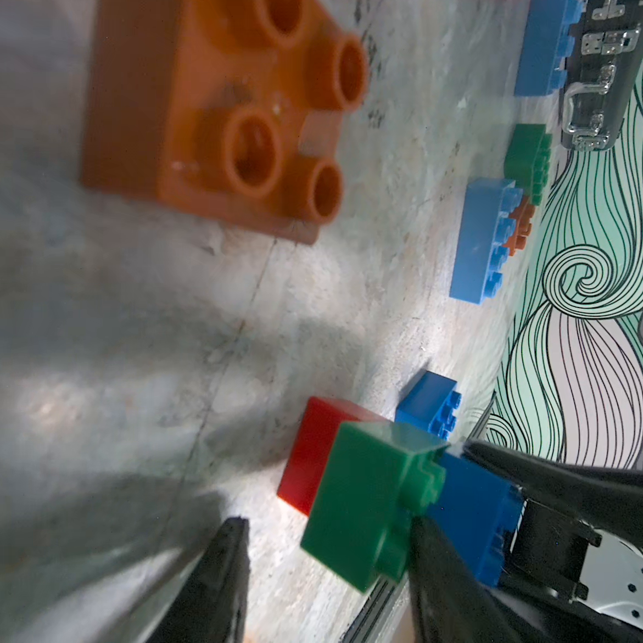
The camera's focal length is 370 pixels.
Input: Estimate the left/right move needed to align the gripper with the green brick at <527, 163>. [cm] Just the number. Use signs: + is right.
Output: +14.6
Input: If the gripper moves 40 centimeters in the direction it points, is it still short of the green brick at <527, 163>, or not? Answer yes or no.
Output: No
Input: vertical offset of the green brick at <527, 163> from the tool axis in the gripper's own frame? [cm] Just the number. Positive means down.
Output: -6.2
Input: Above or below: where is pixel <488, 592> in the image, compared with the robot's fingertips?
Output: Below
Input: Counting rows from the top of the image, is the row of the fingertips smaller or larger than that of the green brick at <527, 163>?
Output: Larger
